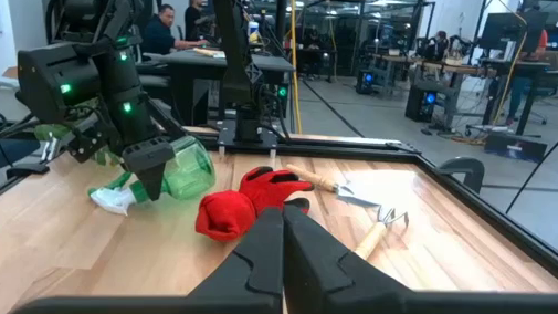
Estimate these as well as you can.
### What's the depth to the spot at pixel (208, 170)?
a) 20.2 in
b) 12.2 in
a

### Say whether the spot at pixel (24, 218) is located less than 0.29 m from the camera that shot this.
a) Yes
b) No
b

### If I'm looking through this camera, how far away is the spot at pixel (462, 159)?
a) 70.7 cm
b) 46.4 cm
a

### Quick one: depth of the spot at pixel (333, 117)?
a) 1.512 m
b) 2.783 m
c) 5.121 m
c

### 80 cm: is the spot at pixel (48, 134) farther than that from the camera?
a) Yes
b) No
b

